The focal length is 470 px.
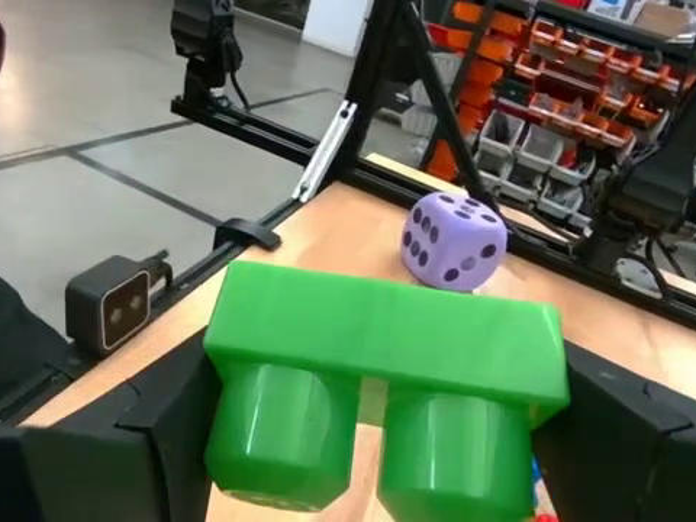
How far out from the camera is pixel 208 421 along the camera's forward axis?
8.7 centimetres

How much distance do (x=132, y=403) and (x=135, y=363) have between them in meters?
0.250

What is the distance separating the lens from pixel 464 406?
77 mm

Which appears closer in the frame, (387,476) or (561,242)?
(387,476)

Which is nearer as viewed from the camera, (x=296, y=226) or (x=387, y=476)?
(x=387, y=476)

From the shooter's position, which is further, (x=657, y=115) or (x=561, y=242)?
(x=657, y=115)

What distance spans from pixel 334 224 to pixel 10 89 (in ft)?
9.732

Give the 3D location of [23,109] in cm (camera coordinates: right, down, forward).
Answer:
(-175.7, -82.2, 242.6)

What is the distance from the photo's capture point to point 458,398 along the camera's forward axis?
78mm

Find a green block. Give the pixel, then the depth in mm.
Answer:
[380,380], 79 mm

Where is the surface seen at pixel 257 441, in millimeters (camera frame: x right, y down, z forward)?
(-15, 29, 74)

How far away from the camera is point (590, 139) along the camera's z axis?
2077 millimetres

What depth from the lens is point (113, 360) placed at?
0.286 m

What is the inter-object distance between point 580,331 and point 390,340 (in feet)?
1.600

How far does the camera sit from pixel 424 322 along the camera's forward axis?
0.270 feet

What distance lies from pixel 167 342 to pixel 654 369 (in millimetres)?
466

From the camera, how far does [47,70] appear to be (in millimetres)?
2984

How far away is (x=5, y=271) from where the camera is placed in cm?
143.4
